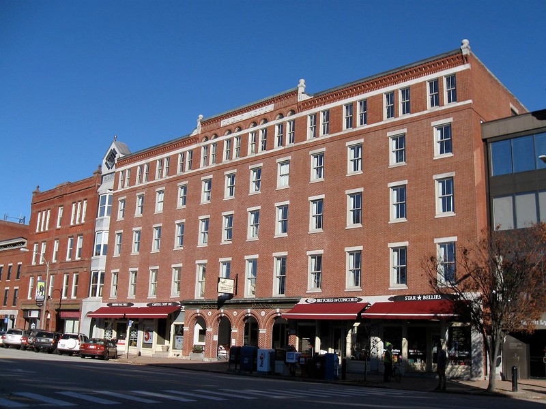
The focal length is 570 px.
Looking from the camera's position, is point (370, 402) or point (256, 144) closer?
point (370, 402)

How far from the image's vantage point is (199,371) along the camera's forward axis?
3256 centimetres

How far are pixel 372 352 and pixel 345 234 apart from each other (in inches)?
279

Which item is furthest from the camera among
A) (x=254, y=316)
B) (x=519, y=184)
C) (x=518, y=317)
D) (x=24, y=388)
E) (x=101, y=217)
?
(x=101, y=217)

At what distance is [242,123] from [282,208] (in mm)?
8447

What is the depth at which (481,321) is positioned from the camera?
2712 cm

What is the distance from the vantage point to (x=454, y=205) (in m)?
30.4

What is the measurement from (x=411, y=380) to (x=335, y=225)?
10.5m

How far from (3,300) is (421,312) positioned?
5391 cm

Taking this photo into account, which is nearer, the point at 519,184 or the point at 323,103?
the point at 519,184

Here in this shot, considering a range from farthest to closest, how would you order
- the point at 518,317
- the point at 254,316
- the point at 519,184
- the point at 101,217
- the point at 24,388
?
the point at 101,217 > the point at 254,316 > the point at 519,184 > the point at 518,317 > the point at 24,388

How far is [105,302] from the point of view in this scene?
166 ft

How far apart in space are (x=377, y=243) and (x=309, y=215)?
220 inches

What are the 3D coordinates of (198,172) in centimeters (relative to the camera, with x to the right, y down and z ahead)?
(-598, -254, 4597)

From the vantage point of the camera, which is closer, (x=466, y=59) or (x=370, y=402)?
(x=370, y=402)

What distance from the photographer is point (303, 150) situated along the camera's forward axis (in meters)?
38.8

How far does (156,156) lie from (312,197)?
18.9m

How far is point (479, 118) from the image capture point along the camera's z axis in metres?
31.8

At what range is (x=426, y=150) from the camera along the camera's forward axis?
32.4 metres

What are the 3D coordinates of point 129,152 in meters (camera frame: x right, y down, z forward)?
(-14.08, -5.12, 56.25)

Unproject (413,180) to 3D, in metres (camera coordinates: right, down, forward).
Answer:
(7.94, -1.33, 32.50)

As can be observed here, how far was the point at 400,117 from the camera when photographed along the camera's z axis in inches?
1335

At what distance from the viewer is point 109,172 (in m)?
55.4
